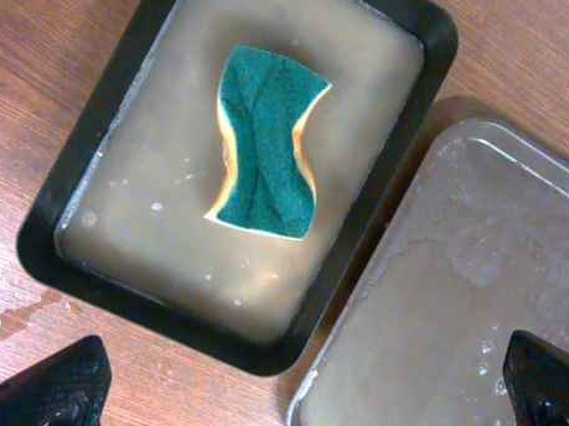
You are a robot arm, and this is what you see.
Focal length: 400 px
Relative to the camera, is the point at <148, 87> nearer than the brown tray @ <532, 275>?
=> Yes
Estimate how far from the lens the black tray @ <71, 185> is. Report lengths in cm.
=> Estimated at 26.5 cm.
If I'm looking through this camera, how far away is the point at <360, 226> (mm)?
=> The camera is 281 mm from the point at <360, 226>.
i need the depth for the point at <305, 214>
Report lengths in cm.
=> It's about 26.7 cm away.
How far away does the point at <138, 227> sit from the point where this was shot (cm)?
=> It's roughly 28.3 cm from the lens.
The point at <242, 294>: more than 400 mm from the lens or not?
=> No
